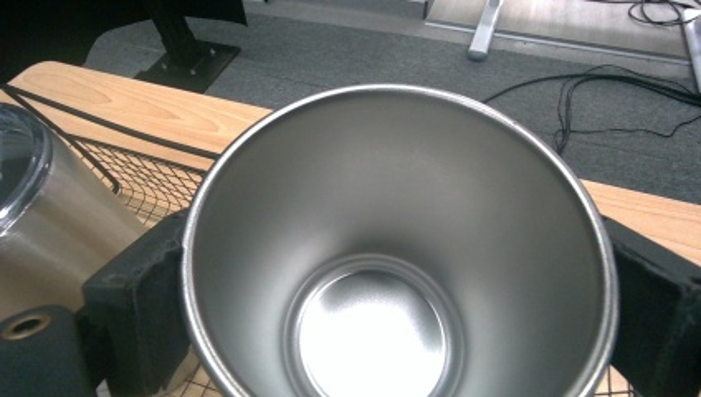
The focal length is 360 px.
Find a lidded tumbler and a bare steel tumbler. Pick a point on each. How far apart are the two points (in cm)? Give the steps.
Lidded tumbler: pixel (38, 215), depth ~ 11.9 cm
Bare steel tumbler: pixel (397, 248), depth ~ 11.0 cm
Offset in the image plane ~ 11.9 cm
Depth offset = 11.9 - 11.0 = 0.9 cm
Straight-line distance = sqrt(offset in the image plane**2 + depth offset**2) = sqrt(11.9**2 + 0.9**2) = 11.9 cm
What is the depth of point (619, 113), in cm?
120.8
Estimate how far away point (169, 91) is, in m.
0.397
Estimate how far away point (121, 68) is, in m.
1.452
